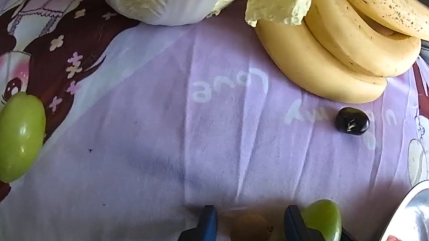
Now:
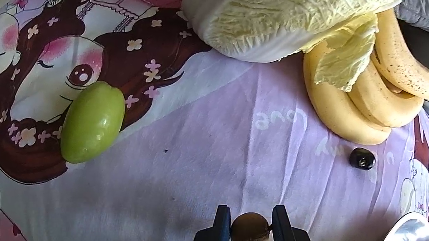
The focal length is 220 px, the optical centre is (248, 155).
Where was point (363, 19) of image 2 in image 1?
moved
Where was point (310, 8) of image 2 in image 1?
moved
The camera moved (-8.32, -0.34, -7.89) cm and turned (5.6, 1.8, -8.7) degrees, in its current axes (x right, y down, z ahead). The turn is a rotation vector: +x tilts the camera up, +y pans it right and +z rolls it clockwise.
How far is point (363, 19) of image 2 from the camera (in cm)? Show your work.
Match in image 1: it moved, so can't triangulate
Depth ≈ 9.6 cm
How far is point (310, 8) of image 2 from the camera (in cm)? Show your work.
Match in image 1: it moved, so can't triangulate
Depth ≈ 9.0 cm
